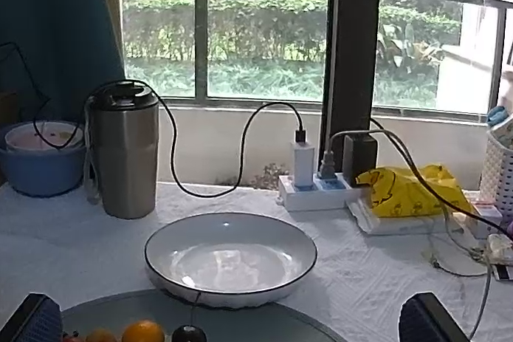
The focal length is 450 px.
Operator: To tow the steel tumbler toward the nearer side edge of the picture, do you pull it right?
Options: yes | no
Robot: no
Operator: If the steel tumbler were shoved to the right across the picture, would it head toward the middle or the edge?
Options: the middle | the edge
Robot: the middle
